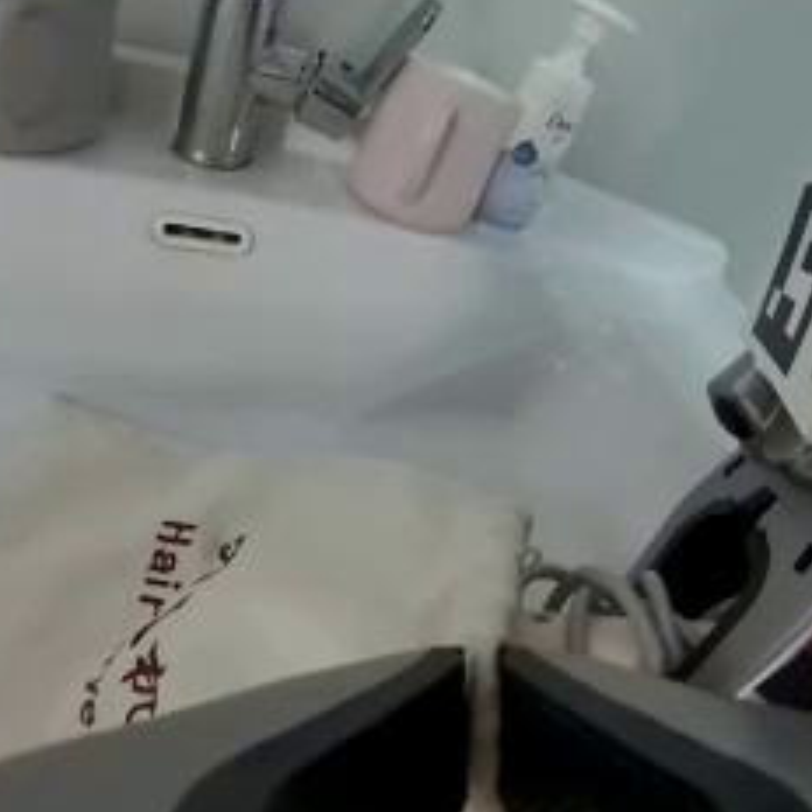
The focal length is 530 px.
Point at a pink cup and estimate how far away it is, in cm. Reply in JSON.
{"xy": [432, 145], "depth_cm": 27.4}
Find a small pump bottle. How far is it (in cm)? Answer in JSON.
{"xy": [544, 106], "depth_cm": 32.0}
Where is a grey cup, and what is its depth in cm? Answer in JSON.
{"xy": [36, 47], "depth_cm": 17.3}
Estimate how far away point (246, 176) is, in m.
0.283
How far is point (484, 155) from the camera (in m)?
0.304
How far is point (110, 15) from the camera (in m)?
0.203
